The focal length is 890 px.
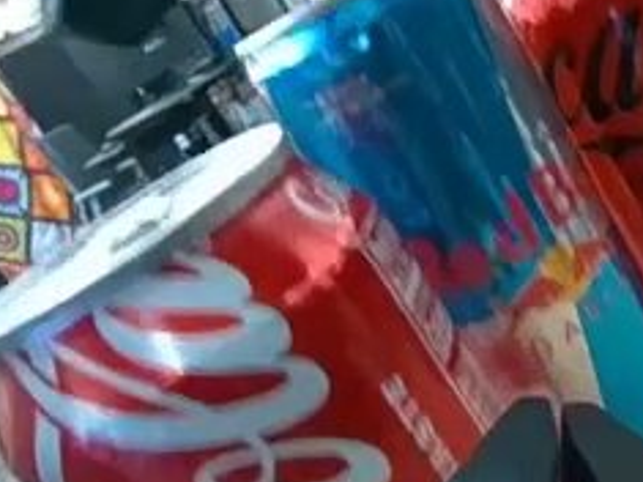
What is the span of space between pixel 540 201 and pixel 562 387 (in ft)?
0.132

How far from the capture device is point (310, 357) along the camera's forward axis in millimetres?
113

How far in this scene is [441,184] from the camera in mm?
169

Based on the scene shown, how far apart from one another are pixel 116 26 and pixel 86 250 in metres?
0.033

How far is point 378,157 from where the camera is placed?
0.169m

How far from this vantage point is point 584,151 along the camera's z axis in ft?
0.683

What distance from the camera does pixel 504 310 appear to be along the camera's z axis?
0.175 m

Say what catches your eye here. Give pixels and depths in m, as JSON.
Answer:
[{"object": "blue can", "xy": [444, 165], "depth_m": 0.167}, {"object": "Coca-Cola can", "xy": [209, 425], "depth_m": 0.113}]

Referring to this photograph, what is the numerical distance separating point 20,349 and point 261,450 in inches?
1.29

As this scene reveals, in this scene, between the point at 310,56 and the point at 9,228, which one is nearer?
the point at 310,56

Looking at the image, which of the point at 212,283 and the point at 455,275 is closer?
the point at 212,283

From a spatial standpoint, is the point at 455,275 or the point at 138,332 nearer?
the point at 138,332

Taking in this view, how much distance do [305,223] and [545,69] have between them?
0.106m

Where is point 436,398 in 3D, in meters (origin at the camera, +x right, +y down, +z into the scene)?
(0.016, 0.022, 0.120)

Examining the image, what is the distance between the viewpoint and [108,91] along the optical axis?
171.05 inches

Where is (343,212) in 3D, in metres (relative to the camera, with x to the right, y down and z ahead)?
(0.003, -0.004, 0.122)

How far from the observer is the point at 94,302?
115 millimetres

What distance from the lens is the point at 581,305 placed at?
176 mm
